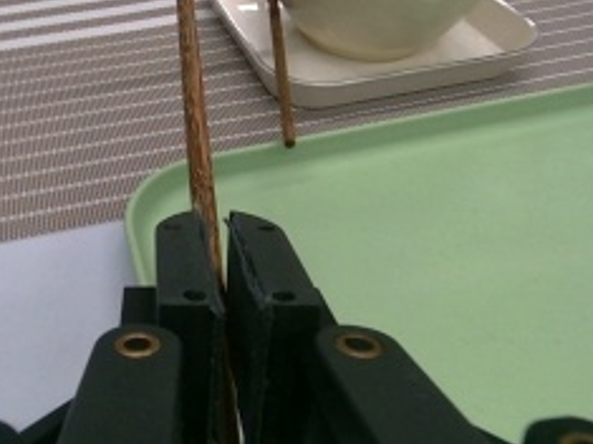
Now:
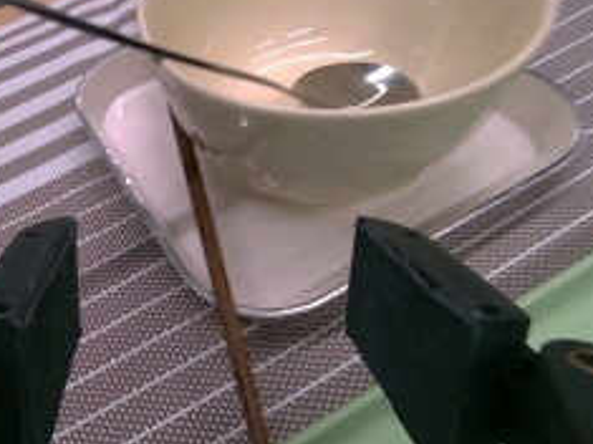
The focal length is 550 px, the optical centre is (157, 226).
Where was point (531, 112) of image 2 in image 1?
[514, 35]
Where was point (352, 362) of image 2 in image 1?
[356, 131]
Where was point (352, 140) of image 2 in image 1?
out of view
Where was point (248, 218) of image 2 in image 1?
[307, 59]
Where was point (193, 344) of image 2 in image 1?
[256, 108]
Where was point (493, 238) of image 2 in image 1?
[467, 95]
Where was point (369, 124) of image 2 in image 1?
out of view
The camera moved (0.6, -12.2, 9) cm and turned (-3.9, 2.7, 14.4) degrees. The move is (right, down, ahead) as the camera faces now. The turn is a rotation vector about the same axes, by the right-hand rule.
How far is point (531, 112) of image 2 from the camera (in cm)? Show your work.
Same point in image 1: (514, 35)
Lens distortion: small
Corrected for the turn = (514, 35) rotated by (3.9, -2.7, -14.4) degrees = (426, -83)
Disparity in y = -83 - 112 = -195 px
Pixels from centre = -83 - 226 = -309 px
Depth = (focal length · move down - pixels from centre · move ahead) / disparity = (550 · (-12.2) - (-309) · 9) / (-195) = (-6710 - (-2781)) / (-195) = -3929 / (-195) = 20.1 cm
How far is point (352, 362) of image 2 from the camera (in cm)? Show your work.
Same point in image 1: (356, 131)
Lens distortion: small
Corrected for the turn = (356, 131) rotated by (3.9, -2.7, -14.4) degrees = (296, 50)
Disparity in y = 50 - 362 = -312 px
Pixels from centre = 50 - 226 = -176 px
Depth = (focal length · move down - pixels from centre · move ahead) / disparity = (550 · (-12.2) - (-176) · 9) / (-312) = (-6710 - (-1584)) / (-312) = -5126 / (-312) = 16.4 cm
